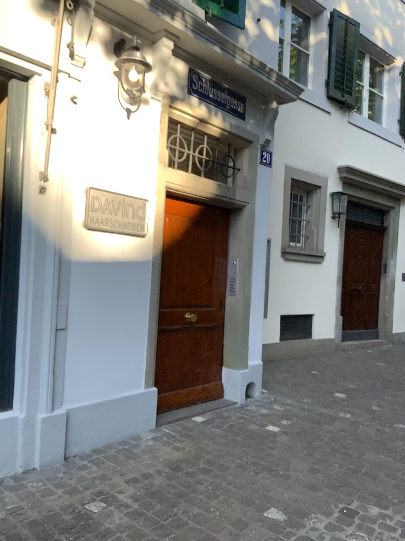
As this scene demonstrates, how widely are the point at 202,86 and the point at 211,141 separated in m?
0.55

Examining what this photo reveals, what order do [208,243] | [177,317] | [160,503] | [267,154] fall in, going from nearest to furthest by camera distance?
[160,503] < [177,317] < [208,243] < [267,154]

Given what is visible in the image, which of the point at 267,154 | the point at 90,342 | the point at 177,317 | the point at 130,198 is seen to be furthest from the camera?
the point at 267,154

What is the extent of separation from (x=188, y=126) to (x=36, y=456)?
2796 mm

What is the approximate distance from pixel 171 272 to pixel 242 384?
4.23 ft

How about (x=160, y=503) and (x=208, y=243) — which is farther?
(x=208, y=243)

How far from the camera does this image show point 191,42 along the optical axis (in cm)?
352

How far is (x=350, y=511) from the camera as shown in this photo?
2330 millimetres

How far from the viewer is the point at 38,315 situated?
2.77 meters

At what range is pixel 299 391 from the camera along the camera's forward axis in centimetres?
440

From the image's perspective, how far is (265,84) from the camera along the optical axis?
418 cm

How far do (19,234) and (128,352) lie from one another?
1195mm

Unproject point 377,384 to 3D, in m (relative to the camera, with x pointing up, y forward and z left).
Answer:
(-1.24, 4.67, -1.82)

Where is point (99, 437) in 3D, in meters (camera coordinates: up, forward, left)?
(-1.18, 3.09, 0.70)

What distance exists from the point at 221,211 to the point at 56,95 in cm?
197

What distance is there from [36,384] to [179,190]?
195 centimetres

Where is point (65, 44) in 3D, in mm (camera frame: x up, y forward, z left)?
(1386, 2846, 859)

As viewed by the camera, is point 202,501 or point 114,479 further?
point 114,479

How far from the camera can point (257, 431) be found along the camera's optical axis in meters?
3.35

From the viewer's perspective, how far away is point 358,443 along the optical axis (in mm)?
3209

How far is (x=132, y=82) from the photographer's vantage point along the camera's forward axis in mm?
3277

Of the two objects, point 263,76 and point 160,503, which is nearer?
point 160,503

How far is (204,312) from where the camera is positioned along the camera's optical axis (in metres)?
4.26
